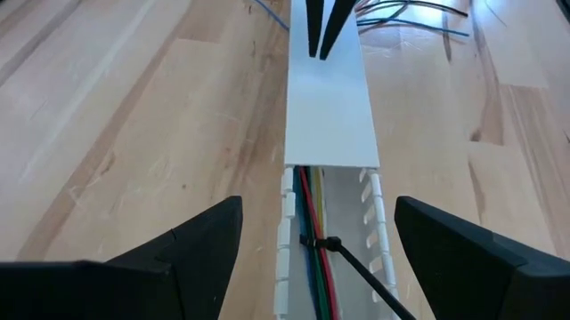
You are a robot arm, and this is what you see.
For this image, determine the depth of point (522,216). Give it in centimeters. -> It's roughly 19.2 centimetres from the lens.
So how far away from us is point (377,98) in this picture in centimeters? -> Maybe 24.6 centimetres.
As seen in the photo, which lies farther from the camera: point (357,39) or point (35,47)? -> Point (35,47) is more distant.
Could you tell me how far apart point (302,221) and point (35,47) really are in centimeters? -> The distance is about 29.5 centimetres.
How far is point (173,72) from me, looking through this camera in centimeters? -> Roughly 25.4 centimetres.
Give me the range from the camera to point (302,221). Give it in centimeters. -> Looks like 18.5 centimetres.
